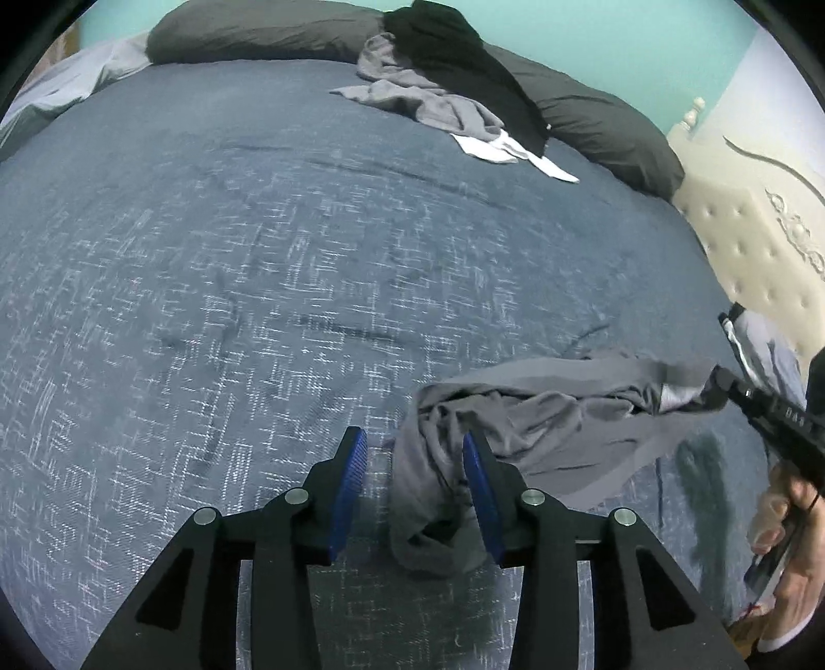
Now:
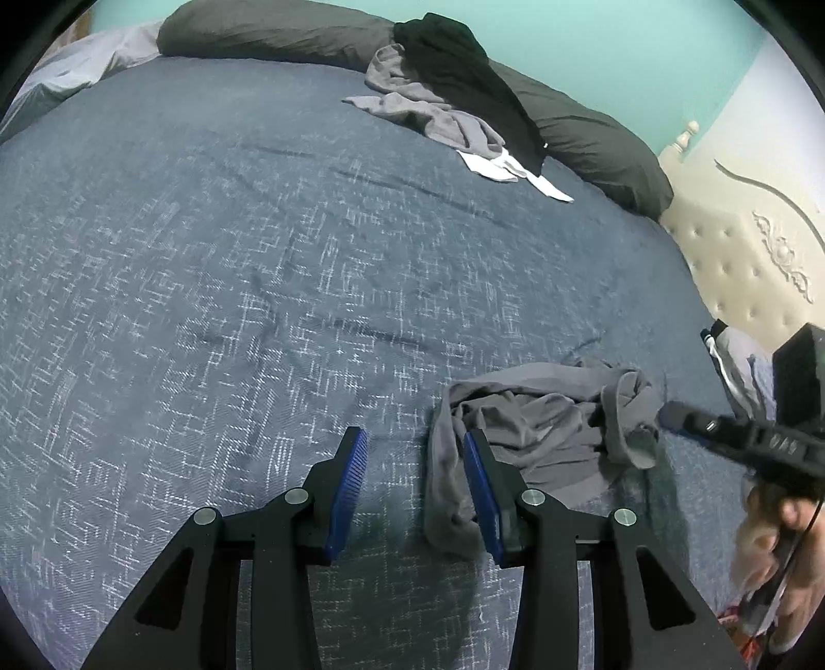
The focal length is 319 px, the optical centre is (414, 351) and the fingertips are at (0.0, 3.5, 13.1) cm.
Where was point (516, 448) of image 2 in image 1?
[500, 456]
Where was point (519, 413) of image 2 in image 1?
[505, 415]
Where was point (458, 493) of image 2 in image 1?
[425, 507]
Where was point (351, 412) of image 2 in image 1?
[314, 415]
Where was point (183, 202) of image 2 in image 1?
[156, 208]
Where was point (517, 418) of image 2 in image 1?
[502, 422]
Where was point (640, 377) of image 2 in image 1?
[651, 368]
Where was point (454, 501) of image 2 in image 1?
[421, 516]
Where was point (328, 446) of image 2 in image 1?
[288, 453]
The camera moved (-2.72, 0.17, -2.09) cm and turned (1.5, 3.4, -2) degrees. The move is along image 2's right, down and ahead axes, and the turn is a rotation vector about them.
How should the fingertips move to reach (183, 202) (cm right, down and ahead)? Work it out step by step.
In image 1: (156, 208)
Lens distortion: too large to triangulate
Estimated depth ≈ 18.4 cm
Right of the camera ≈ -18.5 cm
Down from the camera ≈ -12.0 cm
From the fingertips = (right, down, depth) - fingertips = (-18.5, -12.0, 18.4) - (0.0, 3.5, 13.1) = (-18.5, -15.5, 5.3) cm
Between the fingers? no
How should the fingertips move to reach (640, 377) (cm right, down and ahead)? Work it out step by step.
In image 1: (651, 368)
Lens distortion: large, but it has little effect on this depth
Without the rotation = (651, 368) rotated by (-1.5, -3.4, 2) degrees = (622, 383)
Parallax in x = 622 - 640 = -18 px
Pixels from centre = 622 - 414 = 208 px
Depth = (focal length · move right - pixels from centre · move ahead) / parallax = (319 · (-2.72) - 208 · (-2.09)) / (-18) = (-867.68 - (-434.72)) / (-18) = -432.96 / (-18) = 24.1 cm
Right of the camera ≈ 20.9 cm
Down from the camera ≈ 2.3 cm
From the fingertips = (right, down, depth) - fingertips = (20.9, 2.3, 24.1) - (0.0, 3.5, 13.1) = (20.9, -1.2, 11.0) cm
Between the fingers? no
